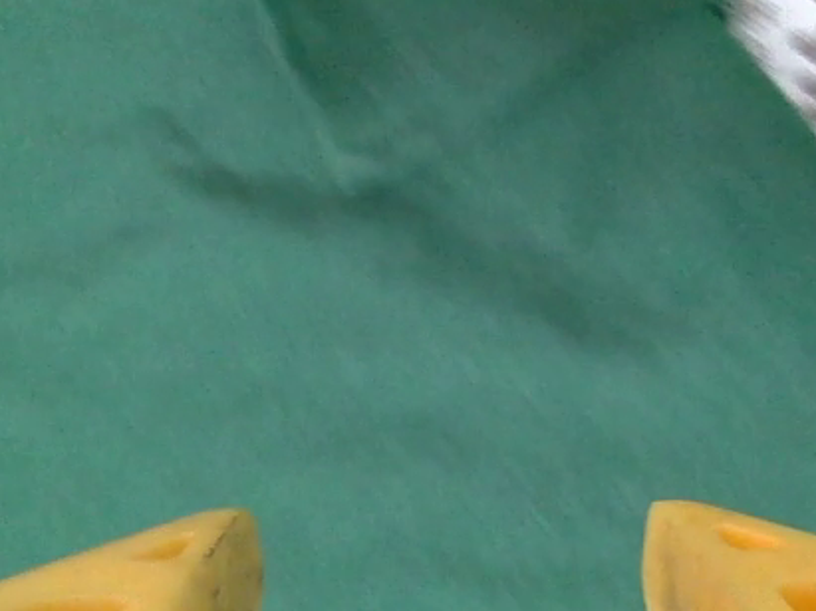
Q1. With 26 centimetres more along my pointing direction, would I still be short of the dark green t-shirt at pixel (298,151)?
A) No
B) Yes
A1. A

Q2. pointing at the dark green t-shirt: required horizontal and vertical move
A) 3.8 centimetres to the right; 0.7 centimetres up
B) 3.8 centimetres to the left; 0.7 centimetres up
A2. B

